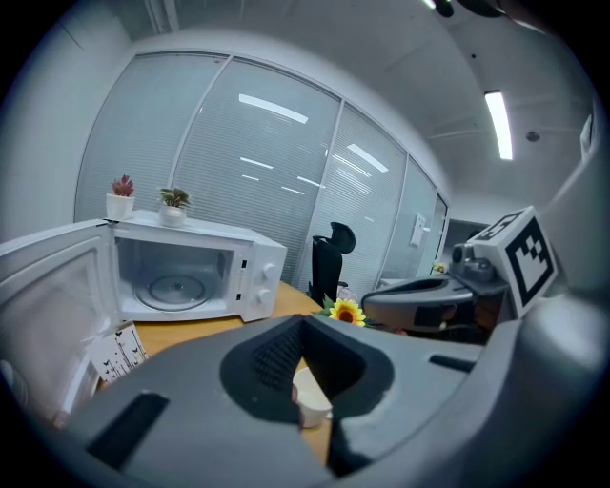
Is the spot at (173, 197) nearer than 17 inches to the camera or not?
Yes.

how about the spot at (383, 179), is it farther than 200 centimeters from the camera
No.

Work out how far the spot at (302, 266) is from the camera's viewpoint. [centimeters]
123.5 centimeters.

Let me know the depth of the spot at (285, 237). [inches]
44.9 inches.

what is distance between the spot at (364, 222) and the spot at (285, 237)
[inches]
33.0 inches.

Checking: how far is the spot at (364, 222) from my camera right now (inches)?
55.6 inches.

